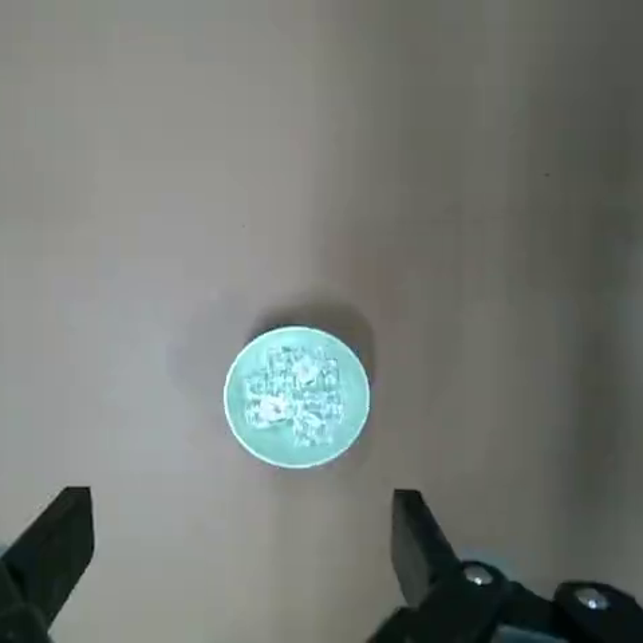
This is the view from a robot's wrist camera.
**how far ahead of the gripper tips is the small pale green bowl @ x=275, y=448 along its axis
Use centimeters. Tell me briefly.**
33.9 centimetres.

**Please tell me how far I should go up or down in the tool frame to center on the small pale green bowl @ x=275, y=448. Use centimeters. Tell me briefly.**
You'd move 10.9 centimetres down.

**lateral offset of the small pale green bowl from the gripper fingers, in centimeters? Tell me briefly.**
For the small pale green bowl: 0.5 centimetres right.

